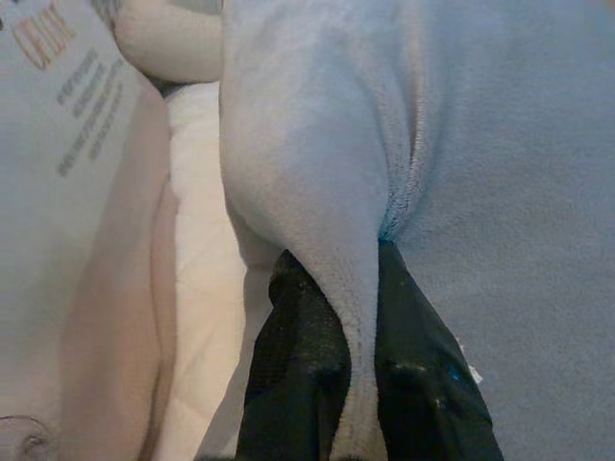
[request] Depth-wise, which is further back, the surface at [285, 153] or the surface at [544, 122]?
[reply] surface at [544, 122]
[request] Please identify which of the surface at [55, 405] and the surface at [427, 254] is nearest the camera.
[reply] surface at [427, 254]
[request] i need the depth for the surface at [409, 113]
(Unit: cm) Just the number.
[reply] 10.3
[request] Please estimate how far the surface at [427, 254] lies from the surface at [396, 331]. (Unit: cm) Just the number.
[reply] 4.3
